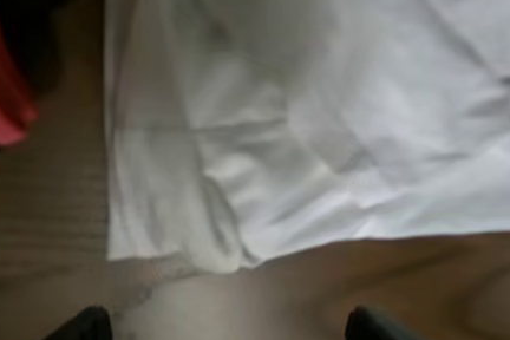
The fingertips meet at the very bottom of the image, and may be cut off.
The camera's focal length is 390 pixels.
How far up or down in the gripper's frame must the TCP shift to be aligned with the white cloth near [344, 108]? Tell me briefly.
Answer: Move the gripper 2.5 cm up.
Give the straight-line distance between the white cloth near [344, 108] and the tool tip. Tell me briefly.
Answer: Estimated at 13.2 cm.
